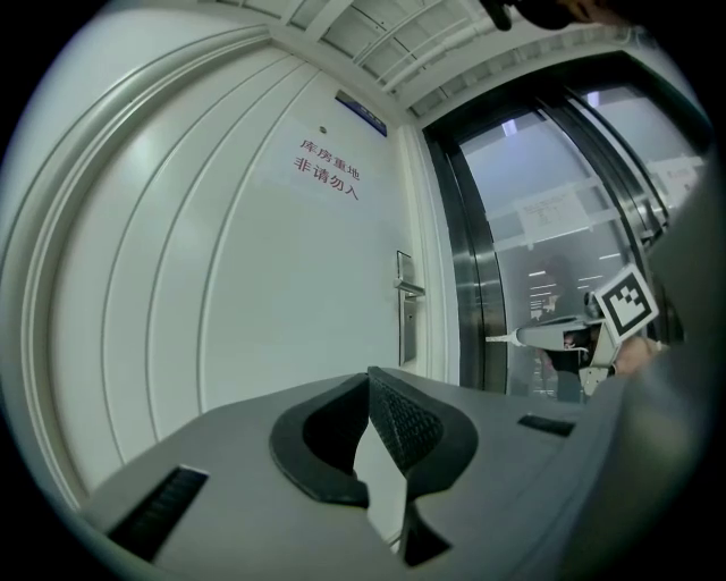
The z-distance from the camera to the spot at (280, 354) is 25.5 centimeters.
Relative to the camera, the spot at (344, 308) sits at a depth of 35.5 centimeters.
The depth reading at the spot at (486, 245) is 76.5 centimeters.
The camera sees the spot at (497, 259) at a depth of 72.2 centimeters.
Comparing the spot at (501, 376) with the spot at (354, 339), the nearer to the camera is the spot at (354, 339).
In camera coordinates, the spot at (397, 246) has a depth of 52.2 centimeters.
